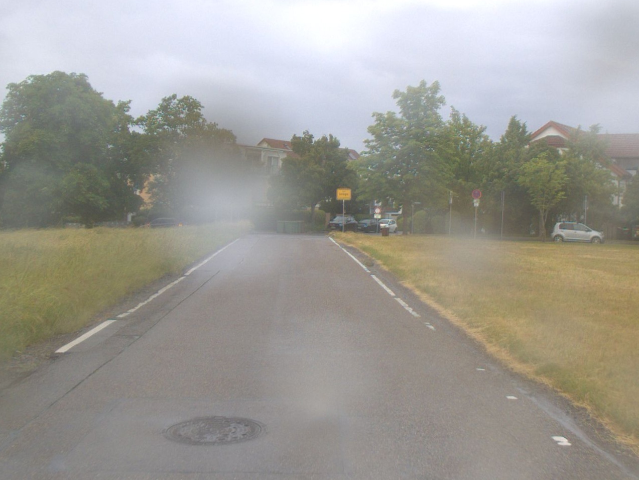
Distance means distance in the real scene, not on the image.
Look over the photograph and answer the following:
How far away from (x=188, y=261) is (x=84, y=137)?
105ft

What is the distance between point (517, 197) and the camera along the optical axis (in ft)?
203

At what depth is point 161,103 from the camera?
59.4 meters

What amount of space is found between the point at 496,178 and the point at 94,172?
107 feet

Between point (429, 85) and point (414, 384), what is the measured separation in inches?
1851

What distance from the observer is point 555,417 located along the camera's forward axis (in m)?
6.45

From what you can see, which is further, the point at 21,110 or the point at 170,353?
the point at 21,110

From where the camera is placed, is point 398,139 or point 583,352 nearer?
point 583,352

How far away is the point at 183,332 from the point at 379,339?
8.55 feet

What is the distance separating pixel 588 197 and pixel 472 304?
165 ft

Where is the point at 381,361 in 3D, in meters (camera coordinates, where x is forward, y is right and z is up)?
(8.66, 0.66, -1.22)

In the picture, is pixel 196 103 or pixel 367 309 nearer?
pixel 367 309

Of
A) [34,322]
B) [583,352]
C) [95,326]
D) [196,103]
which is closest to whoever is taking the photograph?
[583,352]

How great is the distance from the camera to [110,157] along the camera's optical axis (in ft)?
210

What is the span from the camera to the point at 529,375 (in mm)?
8172

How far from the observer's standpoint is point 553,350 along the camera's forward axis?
29.5ft

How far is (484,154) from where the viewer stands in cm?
6868

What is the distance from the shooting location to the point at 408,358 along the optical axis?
8798 millimetres

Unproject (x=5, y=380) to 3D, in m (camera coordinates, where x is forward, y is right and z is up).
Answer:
(7.92, -3.04, -1.30)

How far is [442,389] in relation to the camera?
730 cm

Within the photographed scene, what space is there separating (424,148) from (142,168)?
25.5m

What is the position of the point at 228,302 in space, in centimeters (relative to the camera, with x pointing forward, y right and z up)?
(1419, -158, -103)

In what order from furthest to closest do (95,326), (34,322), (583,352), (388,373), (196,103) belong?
(196,103) → (95,326) → (34,322) → (583,352) → (388,373)
